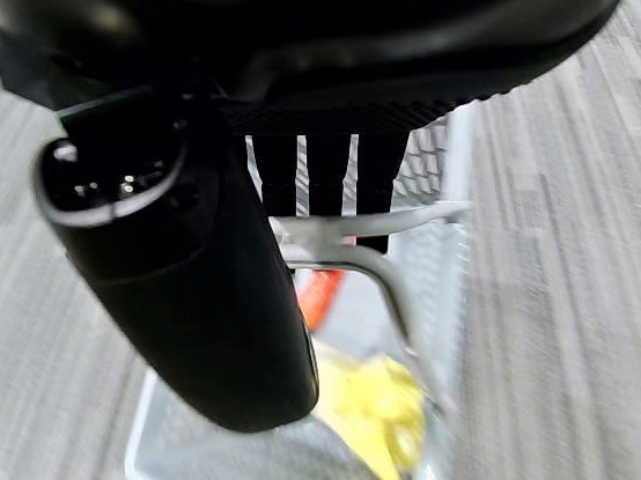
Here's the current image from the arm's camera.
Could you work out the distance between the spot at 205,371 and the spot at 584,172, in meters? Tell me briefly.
I'd say 0.824 meters.

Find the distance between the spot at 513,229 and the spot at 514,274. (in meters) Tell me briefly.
About 0.090 meters apart.

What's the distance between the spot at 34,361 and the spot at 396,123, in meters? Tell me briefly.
0.992 meters or so.

